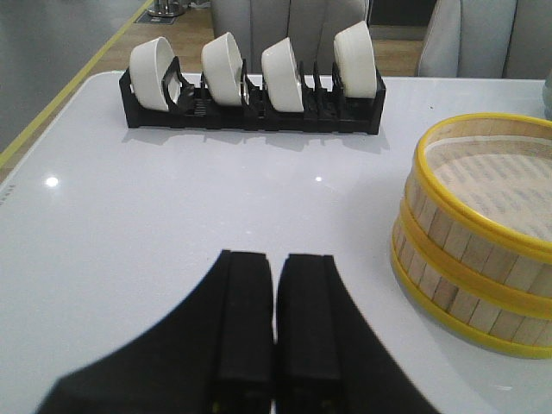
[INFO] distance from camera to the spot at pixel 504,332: 37 cm
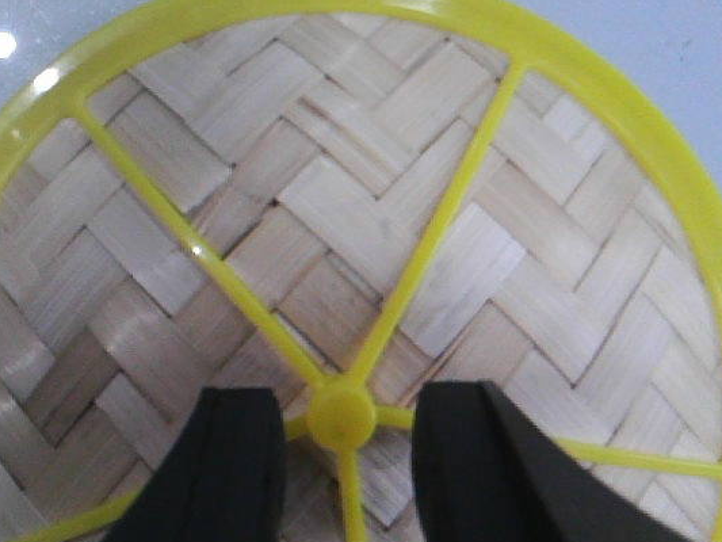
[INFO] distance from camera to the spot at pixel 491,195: 16 cm
